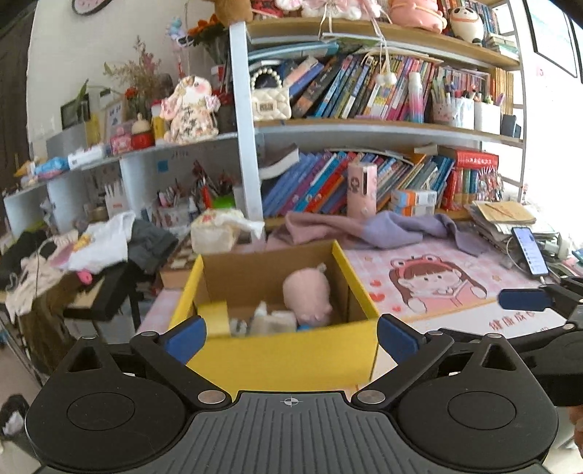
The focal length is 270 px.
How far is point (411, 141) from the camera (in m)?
0.87
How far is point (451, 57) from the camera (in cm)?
60.6
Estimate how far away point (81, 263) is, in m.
0.56
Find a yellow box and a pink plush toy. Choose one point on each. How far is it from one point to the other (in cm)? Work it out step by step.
Yellow box: at (332, 357), depth ≈ 29.0 cm
Pink plush toy: at (306, 288), depth ≈ 42.3 cm
Difference across the image ≈ 6.6 cm
Depth difference = 42.3 − 29.0 = 13.3 cm
Total distance = √(difference across the image² + depth difference²) = √(6.6² + 13.3²) = 14.8 cm
